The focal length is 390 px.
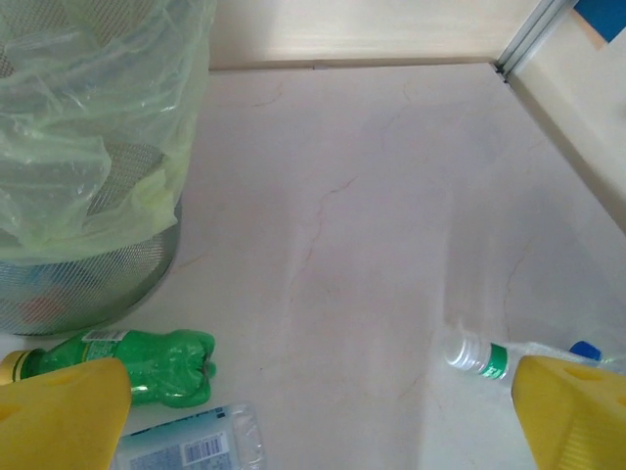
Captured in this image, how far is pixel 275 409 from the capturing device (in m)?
0.356

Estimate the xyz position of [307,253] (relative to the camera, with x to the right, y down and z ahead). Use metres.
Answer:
(-0.007, 0.022, 0.447)

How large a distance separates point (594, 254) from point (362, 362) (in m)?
0.416

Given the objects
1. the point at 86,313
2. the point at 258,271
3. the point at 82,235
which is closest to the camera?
the point at 82,235

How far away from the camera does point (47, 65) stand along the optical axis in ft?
0.401

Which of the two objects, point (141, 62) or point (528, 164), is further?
point (528, 164)

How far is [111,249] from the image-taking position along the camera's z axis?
0.228m

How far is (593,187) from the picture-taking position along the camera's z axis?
0.679 meters

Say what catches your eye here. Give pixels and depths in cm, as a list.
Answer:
- green bottle (147,364): 29.2 cm

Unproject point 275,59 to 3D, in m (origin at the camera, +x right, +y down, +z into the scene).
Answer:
(-0.060, -0.276, 0.603)

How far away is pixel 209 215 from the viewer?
0.440 metres

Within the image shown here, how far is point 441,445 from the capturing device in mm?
377

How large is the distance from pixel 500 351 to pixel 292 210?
274 millimetres

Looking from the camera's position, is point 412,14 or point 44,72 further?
point 412,14

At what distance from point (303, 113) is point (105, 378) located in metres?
0.521

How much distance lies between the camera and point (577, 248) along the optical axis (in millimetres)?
562

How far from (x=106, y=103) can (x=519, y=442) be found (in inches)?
18.55

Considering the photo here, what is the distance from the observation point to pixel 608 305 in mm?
522
